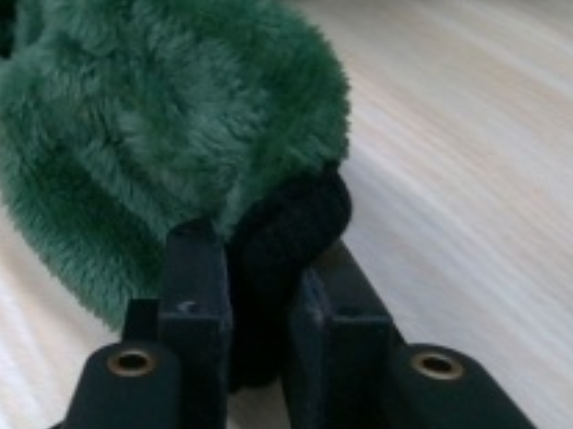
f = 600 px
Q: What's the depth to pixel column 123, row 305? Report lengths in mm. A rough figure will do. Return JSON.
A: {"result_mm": 89}
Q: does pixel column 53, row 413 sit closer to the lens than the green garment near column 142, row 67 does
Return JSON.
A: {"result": false}
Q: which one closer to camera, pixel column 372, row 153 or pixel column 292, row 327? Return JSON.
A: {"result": "pixel column 292, row 327"}
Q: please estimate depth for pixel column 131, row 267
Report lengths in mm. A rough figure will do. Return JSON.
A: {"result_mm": 89}
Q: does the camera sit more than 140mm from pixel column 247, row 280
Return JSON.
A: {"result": false}
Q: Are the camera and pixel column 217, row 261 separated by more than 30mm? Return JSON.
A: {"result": true}
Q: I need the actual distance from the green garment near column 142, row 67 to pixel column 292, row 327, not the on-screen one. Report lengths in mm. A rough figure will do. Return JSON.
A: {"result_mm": 42}
